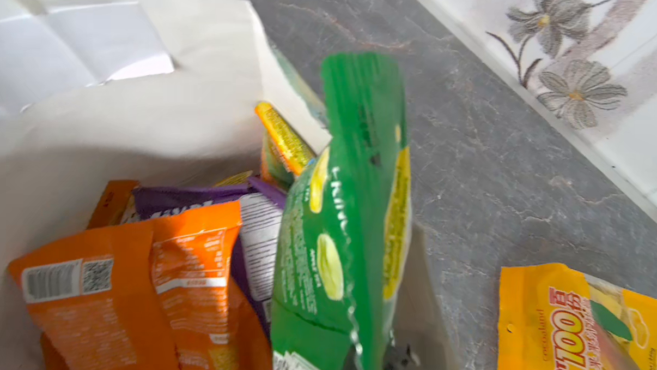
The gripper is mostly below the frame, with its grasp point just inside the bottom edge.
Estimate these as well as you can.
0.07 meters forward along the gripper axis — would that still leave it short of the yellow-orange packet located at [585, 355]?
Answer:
yep
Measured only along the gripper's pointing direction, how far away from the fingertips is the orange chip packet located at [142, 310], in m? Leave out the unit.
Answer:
0.082
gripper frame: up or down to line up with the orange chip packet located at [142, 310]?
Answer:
down
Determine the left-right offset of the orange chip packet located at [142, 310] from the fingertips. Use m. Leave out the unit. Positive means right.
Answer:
-0.120
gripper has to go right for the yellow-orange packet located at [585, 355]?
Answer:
yep
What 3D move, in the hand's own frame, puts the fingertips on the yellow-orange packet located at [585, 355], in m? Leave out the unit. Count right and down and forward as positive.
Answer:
[0.197, 0.212, 0.157]
